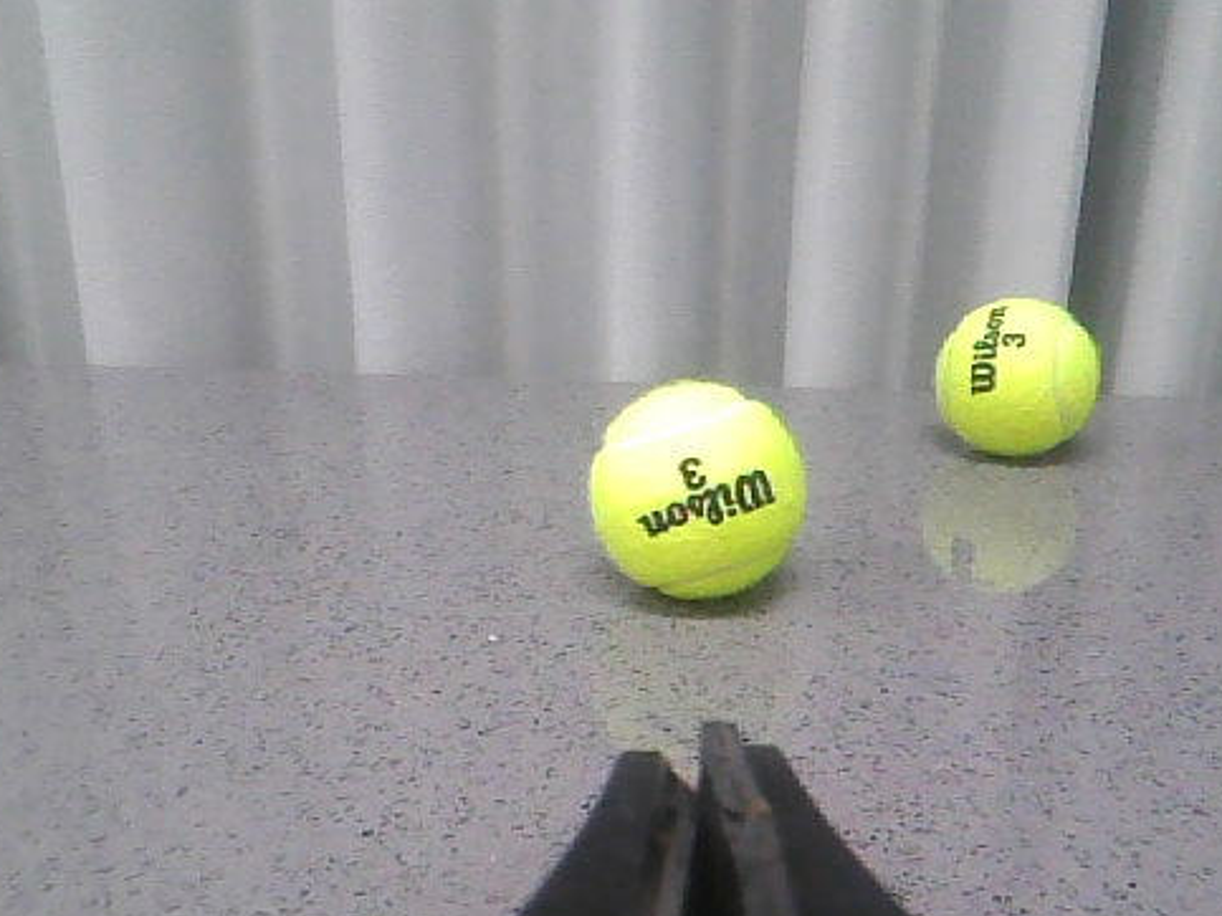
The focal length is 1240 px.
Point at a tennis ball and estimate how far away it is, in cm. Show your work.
Position in the image: (699, 484)
Edges: (653, 586), (741, 395)
Span in pixels = sqrt((741 - 653)**2 + (586 - 395)**2) = 210 px
Real span ~ 6.5 cm
Distance from the camera = focal length * real span / span in pixels = 1240 * 6.5 / 210 = 38.4 cm
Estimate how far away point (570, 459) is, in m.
0.537
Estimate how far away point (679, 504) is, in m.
0.363
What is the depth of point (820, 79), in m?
0.612
